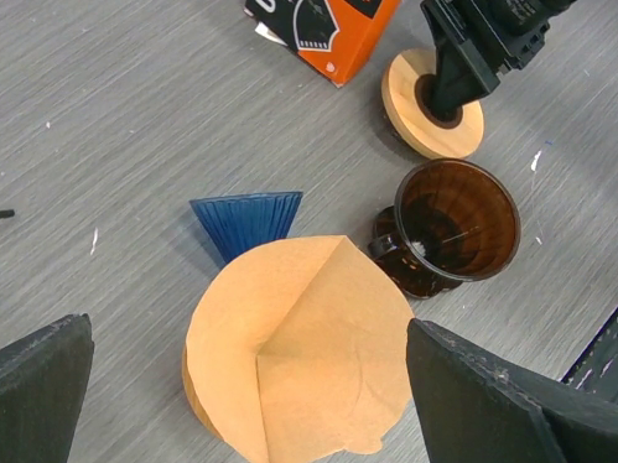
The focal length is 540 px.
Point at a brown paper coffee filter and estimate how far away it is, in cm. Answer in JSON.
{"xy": [294, 353], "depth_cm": 30.4}
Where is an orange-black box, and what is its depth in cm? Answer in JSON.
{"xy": [323, 5], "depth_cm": 48.4}
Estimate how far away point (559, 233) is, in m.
0.530
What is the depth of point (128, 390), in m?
0.431
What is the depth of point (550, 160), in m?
0.556
